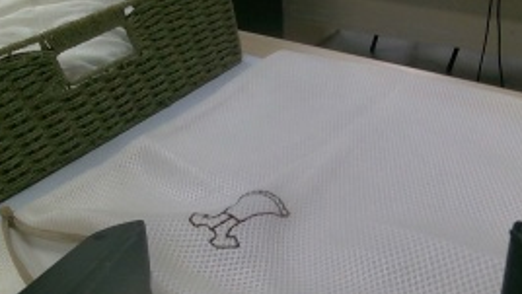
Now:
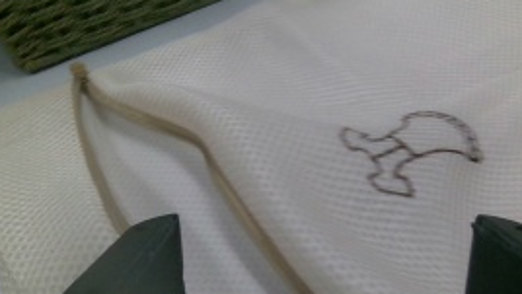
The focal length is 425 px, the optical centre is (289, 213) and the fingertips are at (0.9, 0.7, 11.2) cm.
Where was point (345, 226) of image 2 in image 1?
[195, 273]
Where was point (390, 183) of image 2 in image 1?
[223, 242]
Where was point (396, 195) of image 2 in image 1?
[228, 248]
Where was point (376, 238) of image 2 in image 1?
[217, 277]
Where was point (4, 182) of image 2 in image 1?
out of view
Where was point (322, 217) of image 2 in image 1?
[179, 271]
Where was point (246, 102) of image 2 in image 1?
[132, 209]
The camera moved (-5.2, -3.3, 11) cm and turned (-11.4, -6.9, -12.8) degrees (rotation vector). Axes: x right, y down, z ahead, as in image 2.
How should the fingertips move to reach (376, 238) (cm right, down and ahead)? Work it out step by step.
Same point in image 1: (217, 277)
Lens distortion: small
Without the rotation = (217, 277) rotated by (11.4, 6.9, 12.8) degrees = (266, 181)
Parallax in x = 266 − 376 = -110 px
Pixels from centre = 266 − 289 = -23 px
Depth = (focal length × move right − pixels from centre × move ahead) ÷ parallax = (425 × (-5.2) − (-23) × 11) ÷ (-110) = (-2210 − (-253)) ÷ (-110) = -1957 ÷ (-110) = 17.8 cm
Right of the camera = (x − centre x) × depth ÷ focal length = (376 − 289) × 17.8 ÷ 425 = 3.6 cm
Down from the camera = (y − centre y) × depth ÷ focal length = (238 − 213) × 17.8 ÷ 425 = 1.0 cm
From the fingertips = (right, down, depth) − fingertips = (3.6, 1.0, 17.8) − (0.9, 0.7, 11.2) = (2.7, 0.3, 6.6) cm
If I closed now, would that point be between the fingertips? no
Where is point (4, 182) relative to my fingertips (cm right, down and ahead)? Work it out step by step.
Same point in image 1: out of view, so can't triangulate
Depth ≈ 21.9 cm
Right of the camera = (x − centre x) × depth ÷ focal length = (4 − 289) × 21.9 ÷ 425 = -14.7 cm
Down from the camera = (y − centre y) × depth ÷ focal length = (182 − 213) × 21.9 ÷ 425 = -1.6 cm
From the fingertips = (right, down, depth) − fingertips = (-14.7, -1.6, 21.9) − (0.9, 0.7, 11.2) = (-15.6, -2.3, 10.7) cm
If I closed now, would that point be between the fingertips? no
